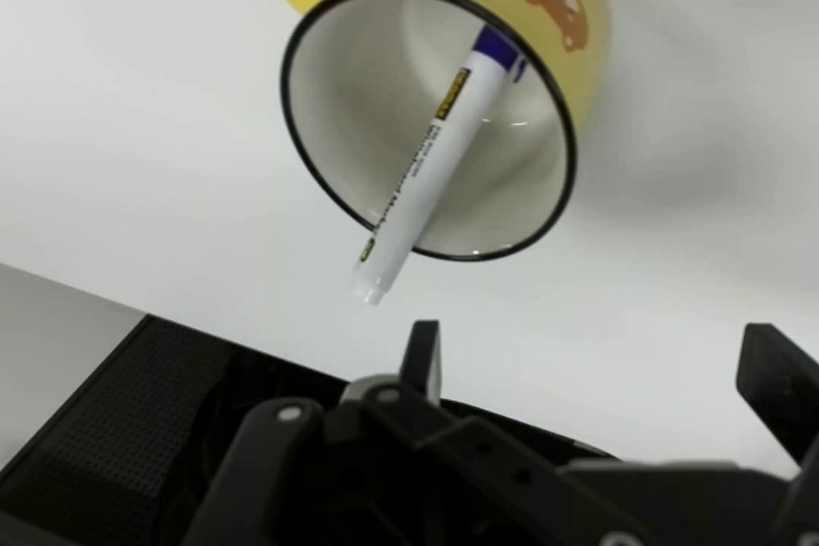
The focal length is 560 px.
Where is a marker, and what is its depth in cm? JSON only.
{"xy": [476, 86], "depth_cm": 16.7}
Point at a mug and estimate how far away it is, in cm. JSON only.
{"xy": [365, 139], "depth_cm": 20.3}
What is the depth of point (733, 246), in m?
0.27
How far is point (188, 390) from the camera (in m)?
0.77
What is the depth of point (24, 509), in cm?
65.9
